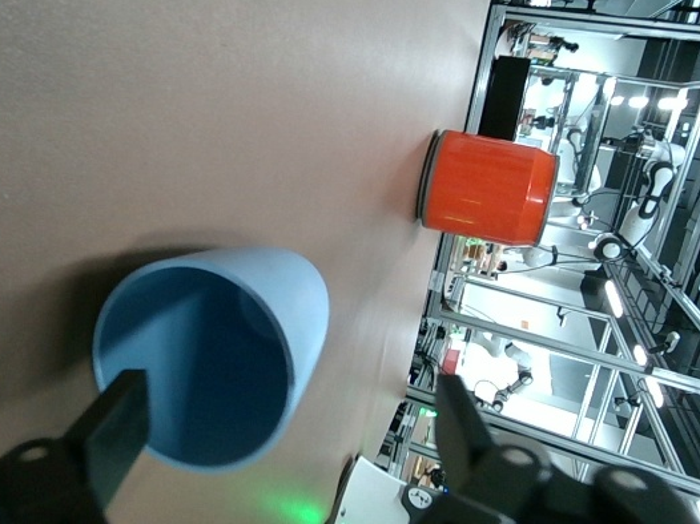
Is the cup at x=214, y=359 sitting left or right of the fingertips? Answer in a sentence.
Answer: The side of the gripper that the cup at x=214, y=359 is on is the left.
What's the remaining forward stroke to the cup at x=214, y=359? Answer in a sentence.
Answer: The forward offset of the cup at x=214, y=359 from the gripper's fingertips along the approach axis is 7.5 cm.
